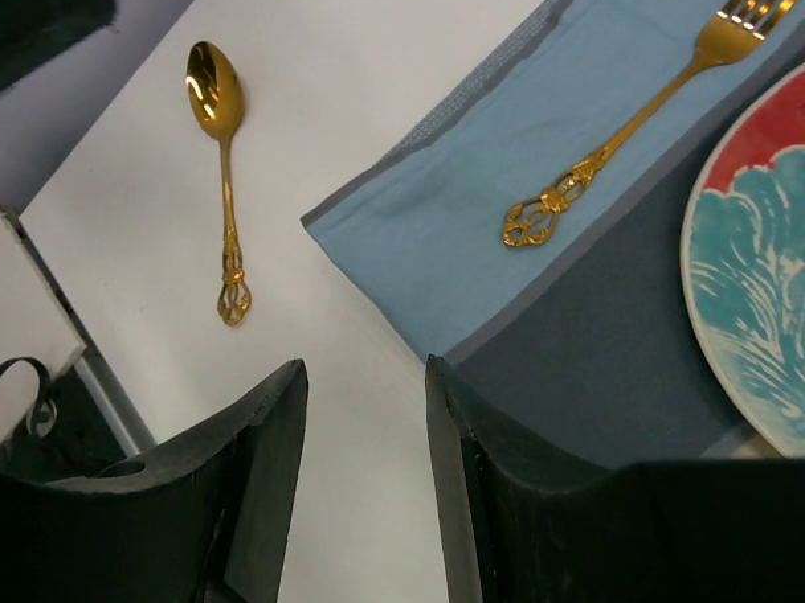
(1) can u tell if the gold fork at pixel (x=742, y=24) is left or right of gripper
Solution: right
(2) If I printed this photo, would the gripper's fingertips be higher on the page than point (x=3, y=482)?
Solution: yes
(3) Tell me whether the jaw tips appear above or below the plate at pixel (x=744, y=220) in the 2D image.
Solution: below
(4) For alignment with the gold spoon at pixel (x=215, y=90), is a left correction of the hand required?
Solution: yes
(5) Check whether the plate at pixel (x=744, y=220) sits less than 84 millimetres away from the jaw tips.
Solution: no
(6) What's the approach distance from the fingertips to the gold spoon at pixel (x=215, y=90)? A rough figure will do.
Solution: 26 centimetres
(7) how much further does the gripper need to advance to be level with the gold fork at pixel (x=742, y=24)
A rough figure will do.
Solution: 19 centimetres
